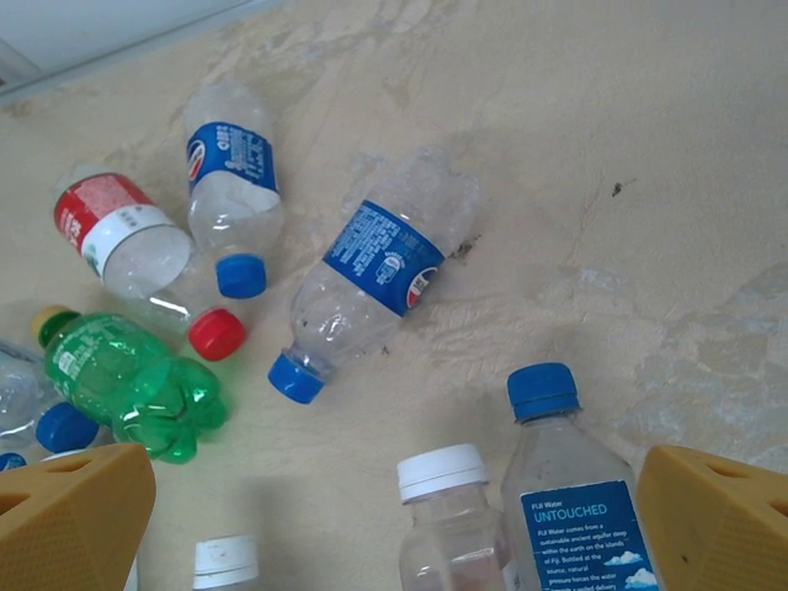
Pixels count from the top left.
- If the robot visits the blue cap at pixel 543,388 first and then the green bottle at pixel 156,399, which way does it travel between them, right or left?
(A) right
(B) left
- (B) left
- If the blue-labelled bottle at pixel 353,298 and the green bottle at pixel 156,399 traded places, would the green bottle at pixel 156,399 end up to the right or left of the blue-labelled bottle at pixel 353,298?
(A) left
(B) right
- (B) right
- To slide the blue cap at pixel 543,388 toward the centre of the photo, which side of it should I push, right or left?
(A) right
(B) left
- (A) right
